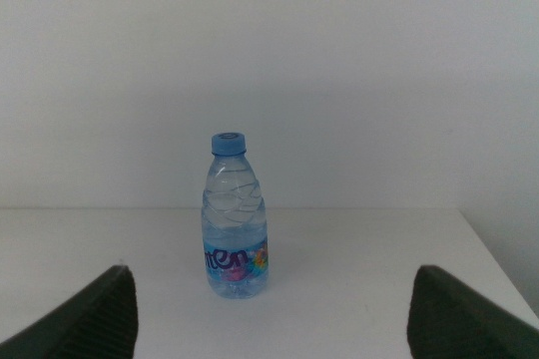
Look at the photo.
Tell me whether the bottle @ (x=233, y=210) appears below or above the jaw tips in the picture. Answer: above
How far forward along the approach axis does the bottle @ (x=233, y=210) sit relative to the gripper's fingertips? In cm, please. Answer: 28.9 centimetres
